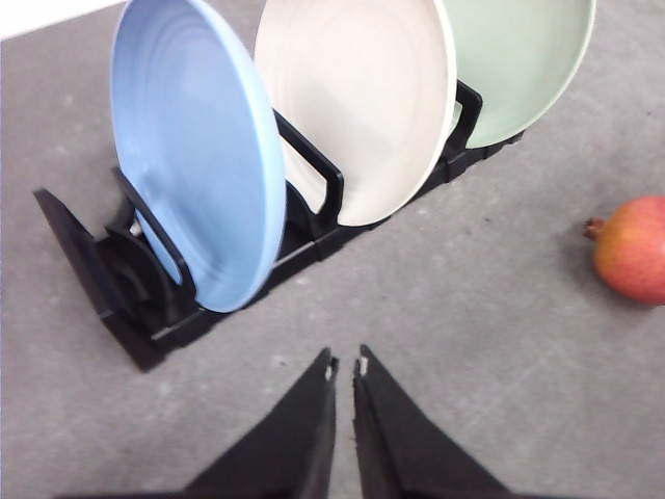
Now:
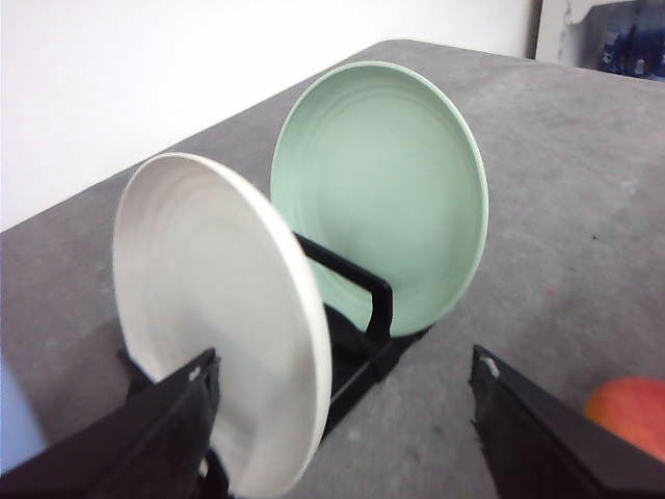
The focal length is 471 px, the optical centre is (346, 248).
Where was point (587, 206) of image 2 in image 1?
[650, 87]
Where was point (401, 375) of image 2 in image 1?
[465, 181]
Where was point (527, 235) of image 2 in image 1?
[592, 99]
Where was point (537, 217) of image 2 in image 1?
[605, 87]
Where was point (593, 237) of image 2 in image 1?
[648, 112]
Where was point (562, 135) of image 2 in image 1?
[645, 23]
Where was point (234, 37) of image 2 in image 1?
out of view
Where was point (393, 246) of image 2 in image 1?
[485, 74]
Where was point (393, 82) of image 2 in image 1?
out of view
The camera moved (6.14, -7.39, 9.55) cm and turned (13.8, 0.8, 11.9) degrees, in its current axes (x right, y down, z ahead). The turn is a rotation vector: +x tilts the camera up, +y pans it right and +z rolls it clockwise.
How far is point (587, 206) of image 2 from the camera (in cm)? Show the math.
Match in image 1: (650, 87)
Lens distortion: small
With the camera's turn undone = (650, 87) rotated by (-13.8, -0.8, -11.9) degrees = (596, 153)
Disparity in y = 153 − 206 = -53 px
Pixels from centre = 153 − 248 = -95 px
Depth = (focal length × move down − pixels from centre × move ahead) ÷ disparity = (471 × (-7.39) − (-95) × 9.55) ÷ (-53) = (-3480.69 − (-907.25)) ÷ (-53) = -2573.44 ÷ (-53) = 48.6 cm
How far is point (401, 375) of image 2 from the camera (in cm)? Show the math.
Match in image 1: (465, 181)
Lens distortion: small
With the camera's turn undone = (465, 181) rotated by (-13.8, -0.8, -11.9) degrees = (452, 272)
Disparity in y = 272 − 375 = -103 px
Pixels from centre = 272 − 248 = 24 px
Depth = (focal length × move down − pixels from centre × move ahead) ÷ disparity = (471 × (-7.39) − 24 × 9.55) ÷ (-103) = (-3480.69 − 229.2) ÷ (-103) = -3709.89 ÷ (-103) = 36.0 cm
